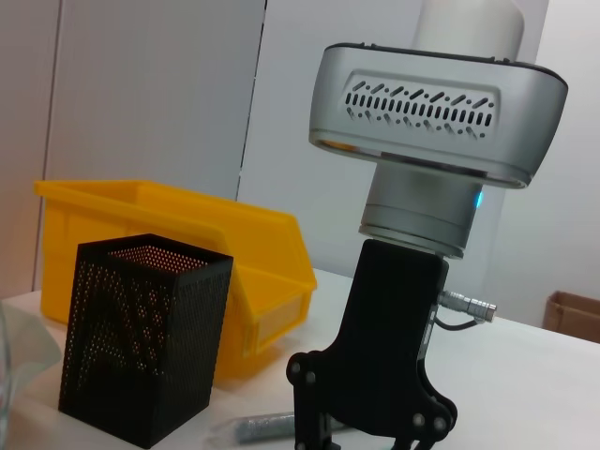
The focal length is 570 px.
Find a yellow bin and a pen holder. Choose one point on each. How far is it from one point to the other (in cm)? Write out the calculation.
Yellow bin: pixel (274, 283), depth ≈ 55.1 cm
Pen holder: pixel (148, 300), depth ≈ 33.1 cm
Difference in the image plane ≈ 6.6 cm
Depth difference = 55.1 − 33.1 = 22.0 cm
Straight-line distance = √(difference in the image plane² + depth difference²) = √(6.6² + 22.0²) = 23.0 cm
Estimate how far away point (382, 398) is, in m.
0.25
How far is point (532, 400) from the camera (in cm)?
52.3
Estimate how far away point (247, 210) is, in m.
0.56
